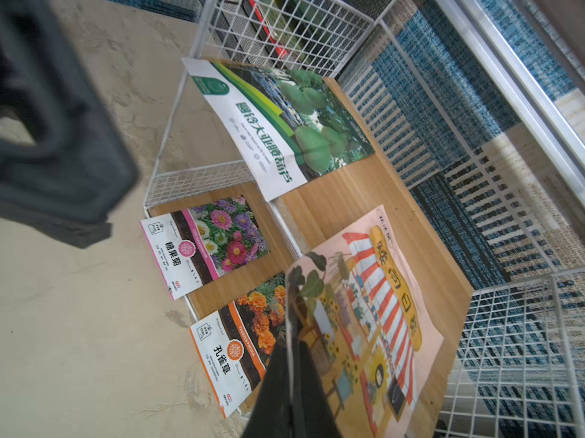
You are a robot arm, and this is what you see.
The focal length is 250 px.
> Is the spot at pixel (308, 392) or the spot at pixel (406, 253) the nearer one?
The spot at pixel (308, 392).
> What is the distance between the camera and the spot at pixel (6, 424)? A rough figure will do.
9in.
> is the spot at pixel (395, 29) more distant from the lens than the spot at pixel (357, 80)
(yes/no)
No.
